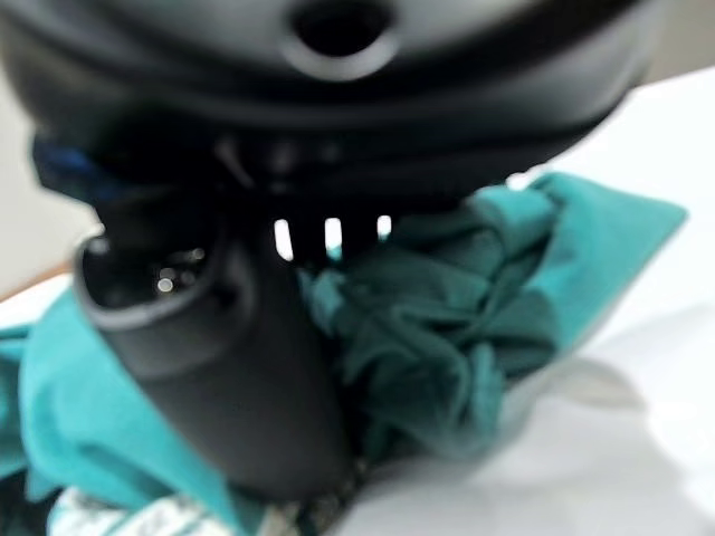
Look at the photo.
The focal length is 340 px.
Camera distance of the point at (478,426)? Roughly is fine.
It's about 8 centimeters away.

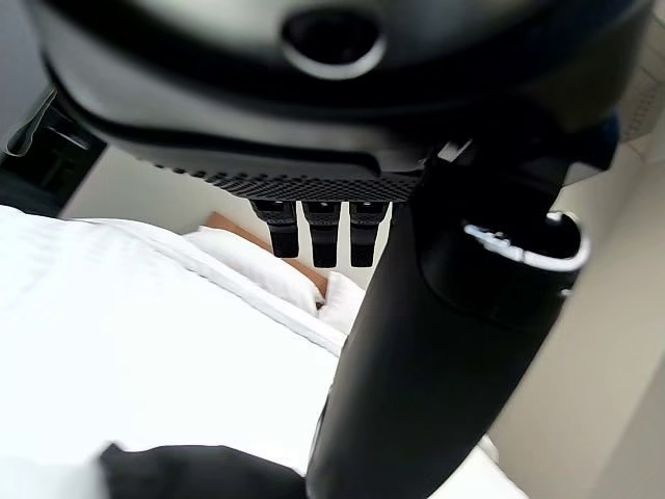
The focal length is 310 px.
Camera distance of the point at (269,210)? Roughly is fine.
It's about 14 centimeters away.

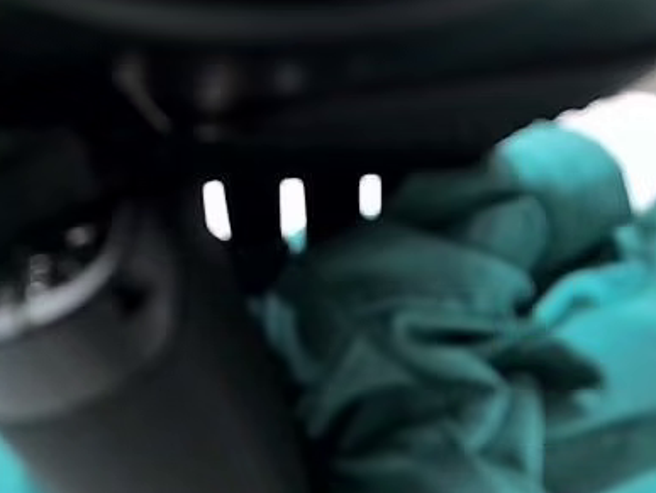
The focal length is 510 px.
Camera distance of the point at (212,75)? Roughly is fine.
It's about 6 centimeters away.

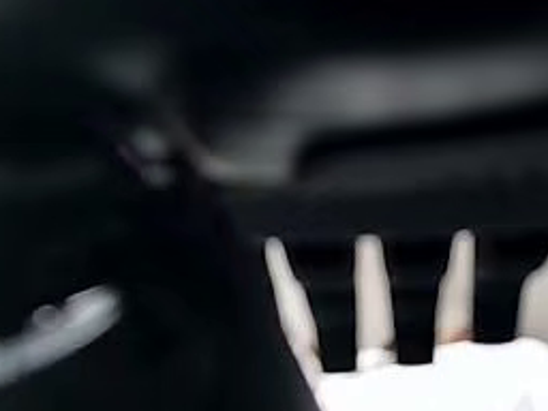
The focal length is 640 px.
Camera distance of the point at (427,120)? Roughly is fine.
It's about 6 centimeters away.

